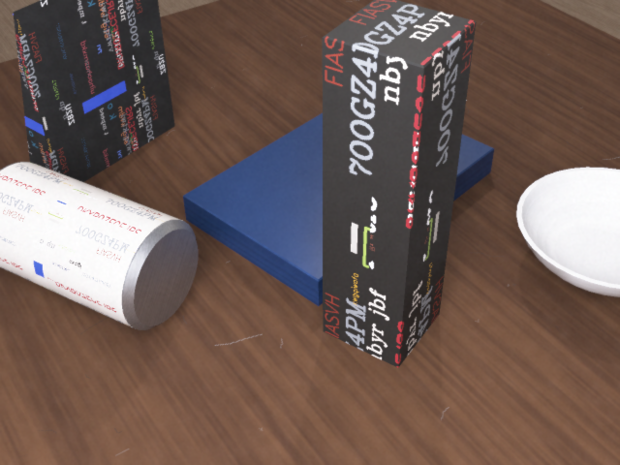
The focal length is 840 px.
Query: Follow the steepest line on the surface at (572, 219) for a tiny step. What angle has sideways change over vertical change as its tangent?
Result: Around 62 degrees
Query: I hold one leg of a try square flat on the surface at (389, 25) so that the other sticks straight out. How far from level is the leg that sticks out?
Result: Around 90 degrees
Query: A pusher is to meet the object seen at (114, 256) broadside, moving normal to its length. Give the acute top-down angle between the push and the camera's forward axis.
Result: Around 30 degrees
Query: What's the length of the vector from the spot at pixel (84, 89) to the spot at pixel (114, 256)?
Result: Around 165 millimeters
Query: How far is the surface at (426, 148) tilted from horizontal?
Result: Around 90 degrees
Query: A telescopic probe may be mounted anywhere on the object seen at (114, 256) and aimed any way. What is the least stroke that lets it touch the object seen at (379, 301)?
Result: Around 81 millimeters
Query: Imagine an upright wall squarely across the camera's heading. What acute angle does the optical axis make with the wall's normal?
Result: Around 40 degrees
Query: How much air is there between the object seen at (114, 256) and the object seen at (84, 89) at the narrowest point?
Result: Around 31 millimeters
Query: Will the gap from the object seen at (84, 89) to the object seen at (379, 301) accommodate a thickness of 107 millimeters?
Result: Yes
